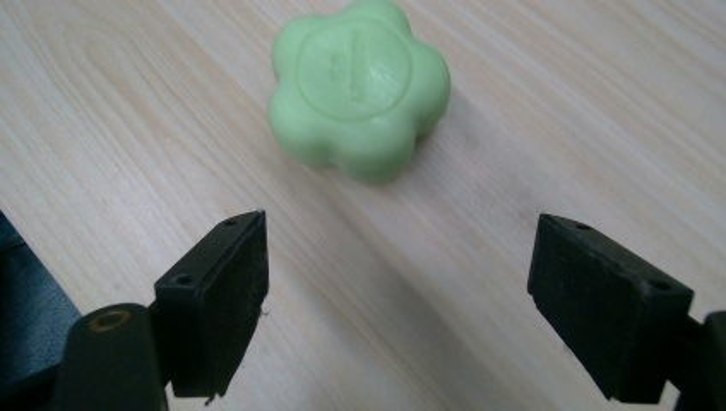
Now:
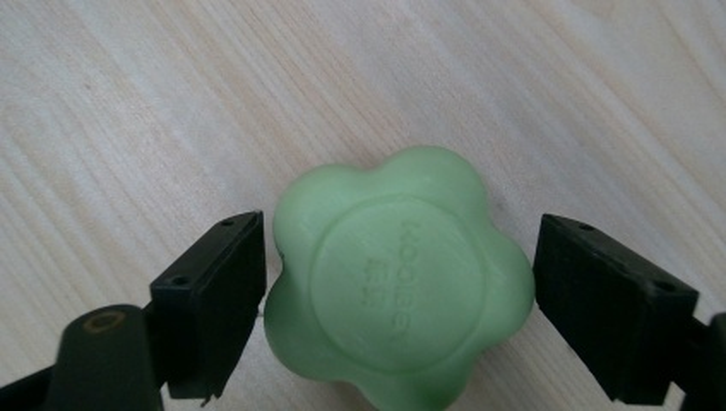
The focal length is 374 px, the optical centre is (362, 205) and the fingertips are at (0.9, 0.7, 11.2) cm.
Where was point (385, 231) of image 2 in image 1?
[342, 38]
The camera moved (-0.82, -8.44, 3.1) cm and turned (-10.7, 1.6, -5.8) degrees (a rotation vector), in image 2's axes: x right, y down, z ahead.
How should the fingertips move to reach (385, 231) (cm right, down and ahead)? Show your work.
Match in image 1: (342, 38)
Lens distortion: small
Corrected for the turn = (342, 38) rotated by (10.7, -1.6, 5.8) degrees = (351, -57)
Parallax in y = -57 − 231 = -288 px
Pixels from centre = -57 − 205 = -262 px
Depth = (focal length × move down − pixels from centre × move ahead) / parallax = (374 × (-8.44) − (-262) × 3.1) / (-288) = (-3156.56 − (-812.2)) / (-288) = -2344.36 / (-288) = 8.1 cm
Right of the camera = (x − centre x) × depth / focal length = (385 − 362) × 8.1 / 374 = 0.5 cm
Down from the camera = (y − centre y) × depth / focal length = (231 − 205) × 8.1 / 374 = 0.6 cm
From the fingertips = (right, down, depth) − fingertips = (0.5, 0.6, 8.1) − (0.9, 0.7, 11.2) = (-0.4, -0.1, -3.1) cm
Between the fingers? maybe
